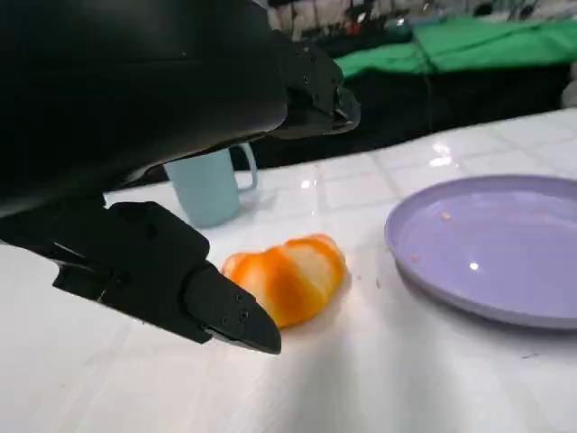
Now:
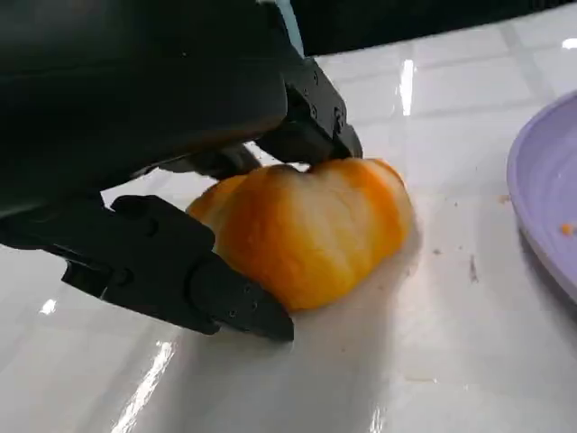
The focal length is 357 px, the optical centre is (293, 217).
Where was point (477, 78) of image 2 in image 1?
[362, 186]
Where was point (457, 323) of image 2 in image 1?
[375, 306]
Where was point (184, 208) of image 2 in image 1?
hidden
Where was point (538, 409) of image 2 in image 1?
[413, 329]
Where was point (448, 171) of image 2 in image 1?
[356, 239]
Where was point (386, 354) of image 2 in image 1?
[345, 325]
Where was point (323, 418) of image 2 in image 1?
[322, 357]
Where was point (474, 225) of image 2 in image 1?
[375, 264]
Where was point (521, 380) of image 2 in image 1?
[406, 321]
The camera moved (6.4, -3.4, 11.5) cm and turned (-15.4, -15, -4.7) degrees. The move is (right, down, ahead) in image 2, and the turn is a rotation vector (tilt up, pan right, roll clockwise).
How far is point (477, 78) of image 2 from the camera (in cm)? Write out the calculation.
Same point in image 1: (362, 186)
Lens distortion: small
Without the rotation = (362, 186) rotated by (15.4, 15, 4.7) degrees = (483, 87)
Shift in y = 87 − 78 = 9 px, too small to triangulate
Depth by eye ≈ 26.9 cm
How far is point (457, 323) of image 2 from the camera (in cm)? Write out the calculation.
Same point in image 1: (375, 306)
Lens distortion: small
Without the rotation = (375, 306) rotated by (15.4, 15, 4.7) degrees = (473, 222)
Shift in y = 222 − 323 = -101 px
Pixels from centre = 222 − 217 = 5 px
Depth = (focal length × move down − pixels from centre × move ahead) / shift = (357 × (-3.4) − 5 × 11.5) / (-101) = (-1213.8 − 57.5) / (-101) = -1271.3 / (-101) = 12.6 cm
